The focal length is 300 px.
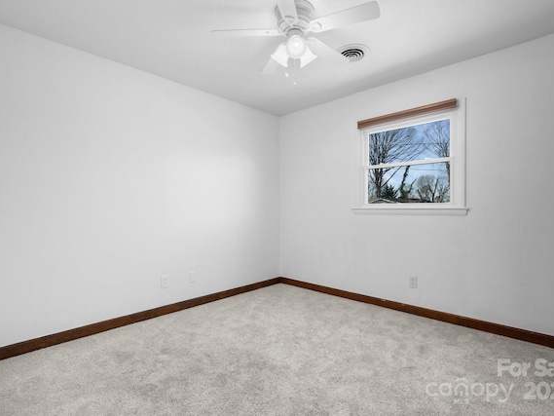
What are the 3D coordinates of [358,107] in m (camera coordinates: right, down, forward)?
(0.97, -1.19, 3.56)

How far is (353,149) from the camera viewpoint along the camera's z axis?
362 centimetres

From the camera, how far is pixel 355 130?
360 centimetres

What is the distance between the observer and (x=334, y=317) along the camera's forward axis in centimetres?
302

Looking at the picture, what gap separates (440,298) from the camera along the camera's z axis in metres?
2.91

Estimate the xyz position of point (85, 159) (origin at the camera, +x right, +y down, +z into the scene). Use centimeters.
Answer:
(-166, -42, 269)

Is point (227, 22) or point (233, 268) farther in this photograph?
point (233, 268)

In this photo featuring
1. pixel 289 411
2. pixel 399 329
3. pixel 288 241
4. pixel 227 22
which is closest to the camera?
pixel 289 411

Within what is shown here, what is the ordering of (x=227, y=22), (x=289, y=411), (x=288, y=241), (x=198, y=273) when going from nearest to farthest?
(x=289, y=411)
(x=227, y=22)
(x=198, y=273)
(x=288, y=241)

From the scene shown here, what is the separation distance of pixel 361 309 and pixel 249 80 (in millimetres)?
2724

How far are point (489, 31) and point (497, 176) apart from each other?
45.7 inches

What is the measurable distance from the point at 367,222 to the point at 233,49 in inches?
89.1

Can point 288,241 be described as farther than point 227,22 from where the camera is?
Yes

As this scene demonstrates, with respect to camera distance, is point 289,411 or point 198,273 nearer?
point 289,411

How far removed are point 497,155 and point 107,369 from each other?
3.46 meters

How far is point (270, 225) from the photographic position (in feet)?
14.3

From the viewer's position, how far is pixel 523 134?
8.02ft

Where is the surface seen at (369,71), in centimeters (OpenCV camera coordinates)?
(92, -136, 299)

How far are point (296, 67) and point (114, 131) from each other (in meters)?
1.77

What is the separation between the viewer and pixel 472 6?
2.00m

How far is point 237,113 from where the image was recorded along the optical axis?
3948mm

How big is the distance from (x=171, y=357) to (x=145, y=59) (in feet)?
8.38

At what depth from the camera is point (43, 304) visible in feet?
8.07
